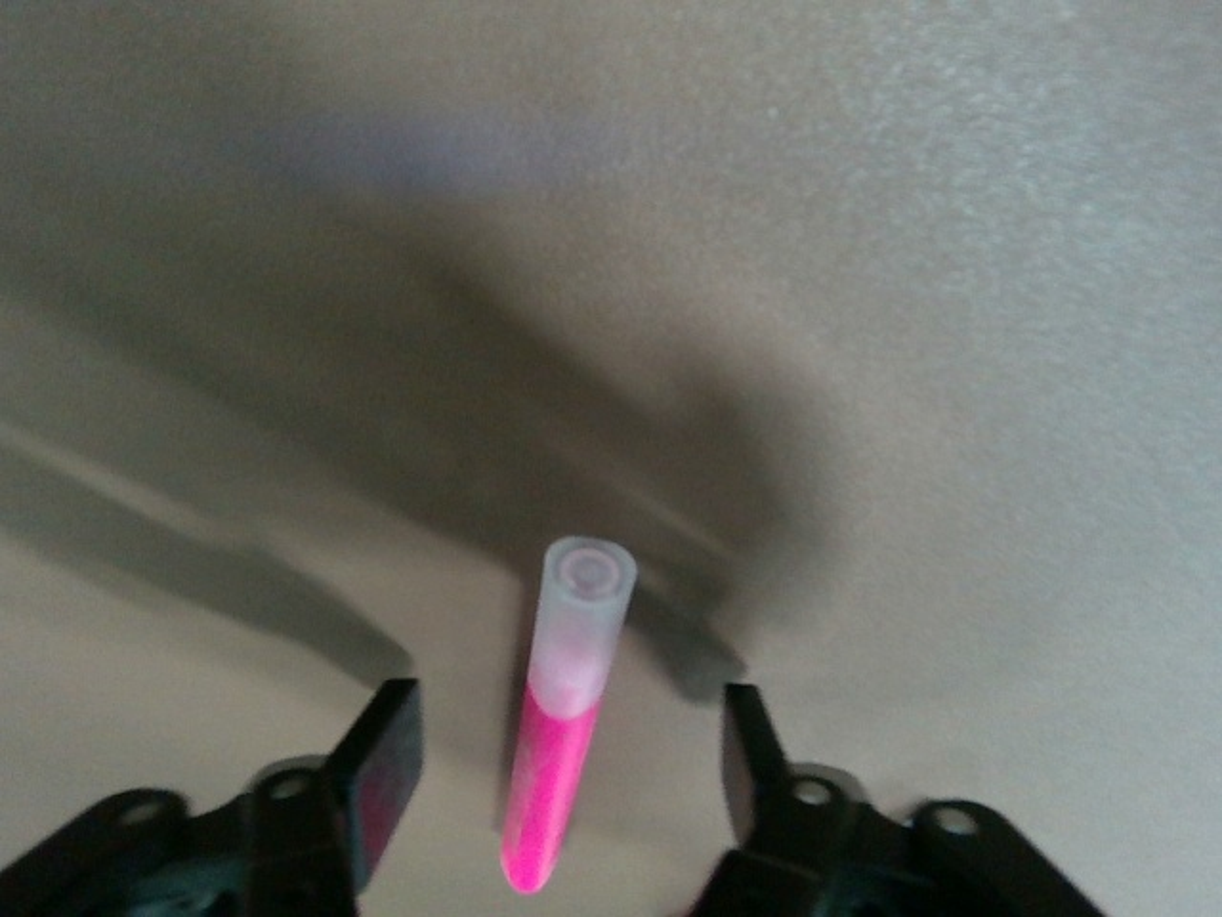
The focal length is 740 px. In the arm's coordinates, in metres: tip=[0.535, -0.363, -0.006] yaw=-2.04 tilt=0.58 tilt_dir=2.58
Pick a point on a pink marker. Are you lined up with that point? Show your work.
Pink marker: pixel (550, 776)
Where the gripper would land: (569, 746)
Error right in the image: about -0.004 m
Error up in the image: about -0.005 m
Image right, in the arm's axes = (cos(yaw), sin(yaw)) = (cos(-2.04), sin(-2.04)) = (-0.452, -0.892)
Image up, in the arm's axes = (-sin(yaw), cos(yaw)) = (0.892, -0.452)
Move = error right * image right + error up * image up = -0.004 * (-0.452, -0.892) + (-0.005) * (0.892, -0.452) = (-0.003, 0.006) m
Target = tip + move = (0.535, -0.363) + (-0.003, 0.006) = (0.532, -0.357) m
Length of the move = sqrt((-0.003)^2 + 0.006^2) = 0.007 m
Lined up (within 0.02 m)? 0.007 < 0.02, so yes
